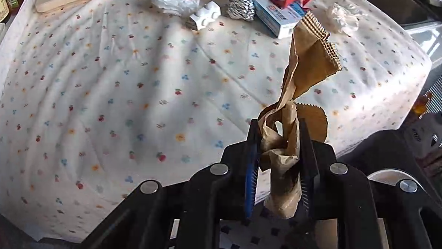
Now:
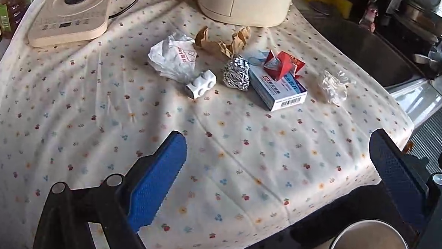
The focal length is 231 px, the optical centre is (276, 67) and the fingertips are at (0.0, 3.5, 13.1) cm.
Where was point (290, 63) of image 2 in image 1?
out of view
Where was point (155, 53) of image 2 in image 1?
out of view
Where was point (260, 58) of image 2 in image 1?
out of view
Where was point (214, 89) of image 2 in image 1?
[218, 21]
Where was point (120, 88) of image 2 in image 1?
[124, 30]
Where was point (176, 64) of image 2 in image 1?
[180, 1]
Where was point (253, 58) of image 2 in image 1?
out of view
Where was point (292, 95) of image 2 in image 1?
[299, 21]
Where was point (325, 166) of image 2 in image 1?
[337, 92]
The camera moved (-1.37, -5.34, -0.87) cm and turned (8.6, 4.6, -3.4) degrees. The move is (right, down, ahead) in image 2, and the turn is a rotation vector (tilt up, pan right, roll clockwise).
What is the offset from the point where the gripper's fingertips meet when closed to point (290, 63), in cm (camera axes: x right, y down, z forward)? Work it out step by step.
Match in image 1: out of view, so can't triangulate
Depth ~ 34.6 cm
Right of the camera = (x - centre x) * depth / focal length = (290 - 276) * 34.6 / 231 = 2.1 cm
Down from the camera = (y - centre y) * depth / focal length = (63 - 67) * 34.6 / 231 = -0.6 cm
Offset = (right, down, depth) - fingertips = (2.1, -0.6, 34.6) - (0.0, 3.5, 13.1) = (2.1, -4.1, 21.5) cm
Would closing now pinch that exact spot? no
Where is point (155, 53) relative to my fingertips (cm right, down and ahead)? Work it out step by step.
Match in image 1: out of view, so can't triangulate
Depth ~ 29.5 cm
Right of the camera ~ -17.1 cm
Down from the camera ~ -2.0 cm
Offset = (right, down, depth) - fingertips = (-17.1, -2.0, 29.5) - (0.0, 3.5, 13.1) = (-17.1, -5.5, 16.4) cm
Would closing now pinch that exact spot? no
